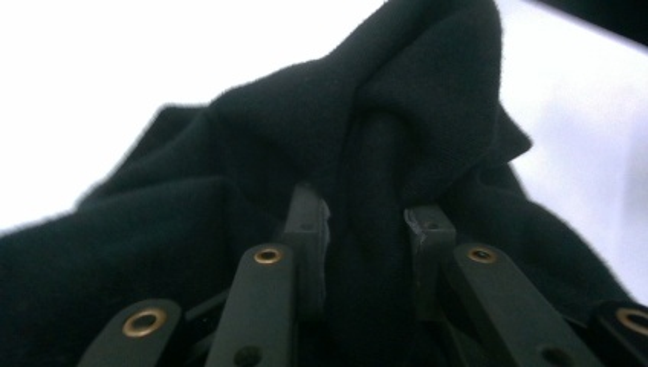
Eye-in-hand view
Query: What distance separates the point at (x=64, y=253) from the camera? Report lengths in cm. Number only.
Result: 8.9
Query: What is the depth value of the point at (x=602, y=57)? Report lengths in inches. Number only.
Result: 11.6
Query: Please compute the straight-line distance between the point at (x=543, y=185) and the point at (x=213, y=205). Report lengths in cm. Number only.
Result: 18.4
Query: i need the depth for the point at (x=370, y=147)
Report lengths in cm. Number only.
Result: 9.1
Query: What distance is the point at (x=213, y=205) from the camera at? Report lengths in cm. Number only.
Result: 10.0
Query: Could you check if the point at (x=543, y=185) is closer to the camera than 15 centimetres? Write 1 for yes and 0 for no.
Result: 0
